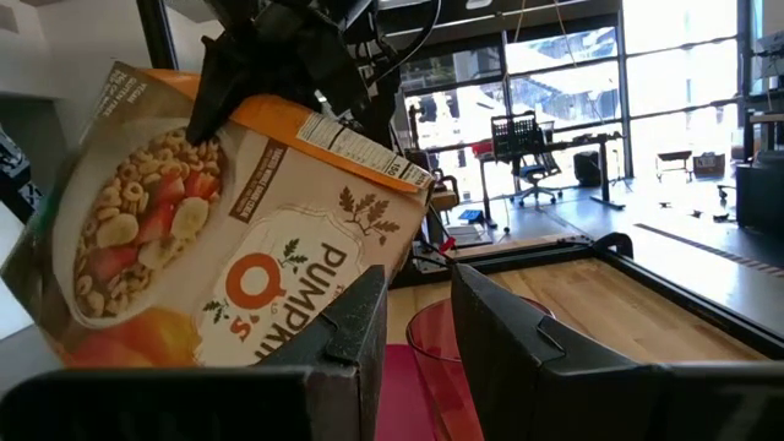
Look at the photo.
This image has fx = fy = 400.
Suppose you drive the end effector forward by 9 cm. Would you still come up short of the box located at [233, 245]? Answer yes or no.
yes

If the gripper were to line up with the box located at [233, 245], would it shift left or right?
left

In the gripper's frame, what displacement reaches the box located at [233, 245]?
left by 11.9 cm; down by 5.5 cm; forward by 15.3 cm

